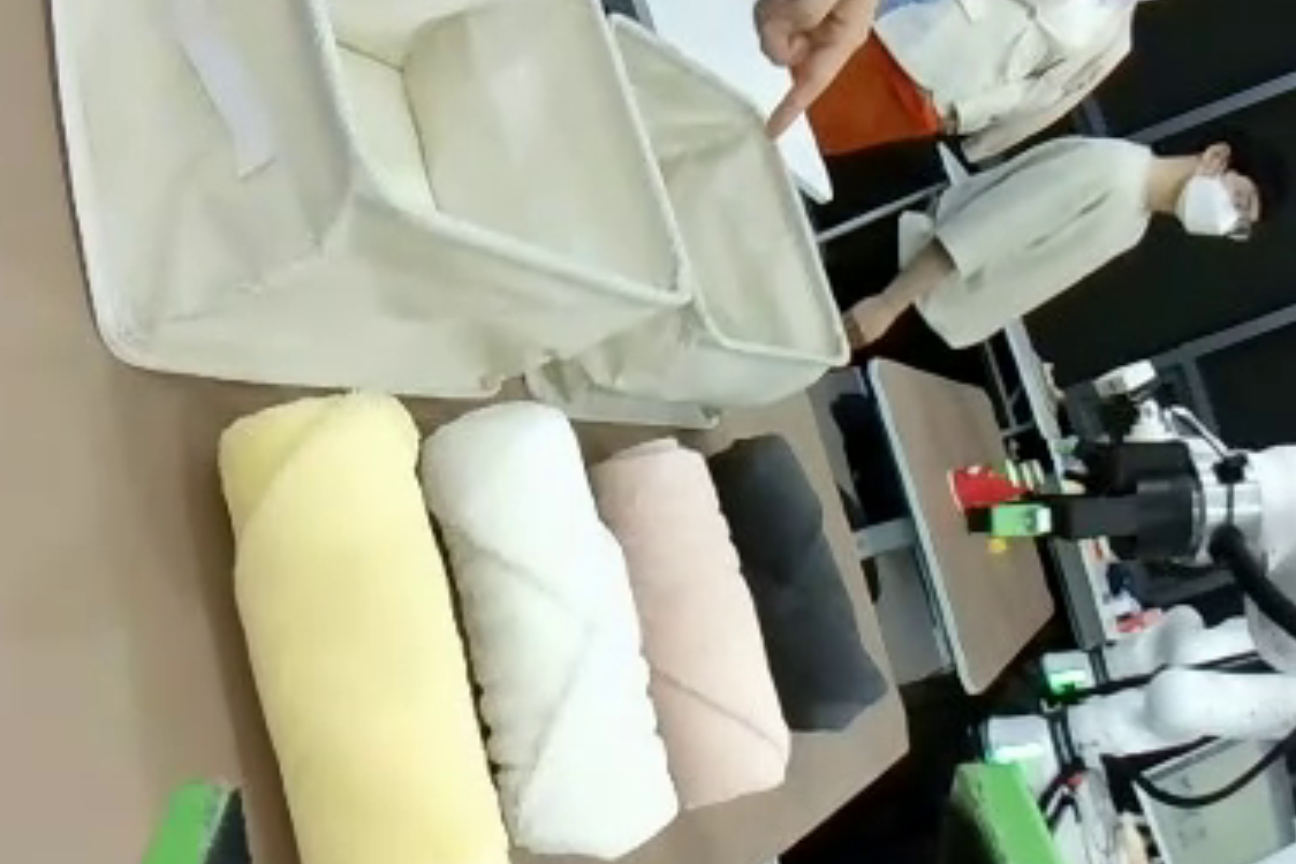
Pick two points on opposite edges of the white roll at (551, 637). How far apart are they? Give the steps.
Real size ≈ 20.8 cm
Opposite edges: (495, 410), (605, 856)
Size in pixels = √((605 − 495)² + (856 − 410)²) = 459 px
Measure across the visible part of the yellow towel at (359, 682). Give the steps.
Real size ≈ 7.6 cm
Opposite edges: (264, 704), (463, 660)
Size in pixels = √((463 − 264)² + (704 − 660)²) = 204 px
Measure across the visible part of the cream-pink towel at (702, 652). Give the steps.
Real size ≈ 20.6 cm
Opposite edges: (646, 448), (742, 794)
Size in pixels = √((742 − 646)² + (794 − 448)²) = 359 px
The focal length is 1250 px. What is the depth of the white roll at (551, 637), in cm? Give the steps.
Distance from the camera = focal length × real size / size in pixels = 1250 × 20.8 / 459 = 56.6 cm
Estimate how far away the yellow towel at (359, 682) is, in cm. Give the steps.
Distance from the camera = focal length × real size / size in pixels = 1250 × 7.6 / 204 = 46.6 cm
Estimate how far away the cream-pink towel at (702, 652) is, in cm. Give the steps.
Distance from the camera = focal length × real size / size in pixels = 1250 × 20.6 / 359 = 71.7 cm
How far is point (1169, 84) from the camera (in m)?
3.942
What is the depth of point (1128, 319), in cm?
412.6
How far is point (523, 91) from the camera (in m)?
0.678
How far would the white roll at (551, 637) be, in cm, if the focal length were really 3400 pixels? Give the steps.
Distance from the camera = focal length × real size / size in pixels = 3400 × 20.8 / 459 = 154.1 cm
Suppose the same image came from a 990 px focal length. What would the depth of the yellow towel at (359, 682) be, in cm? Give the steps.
Distance from the camera = focal length × real size / size in pixels = 990 × 7.6 / 204 = 36.9 cm
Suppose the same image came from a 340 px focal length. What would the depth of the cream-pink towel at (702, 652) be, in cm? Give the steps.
Distance from the camera = focal length × real size / size in pixels = 340 × 20.6 / 359 = 19.5 cm
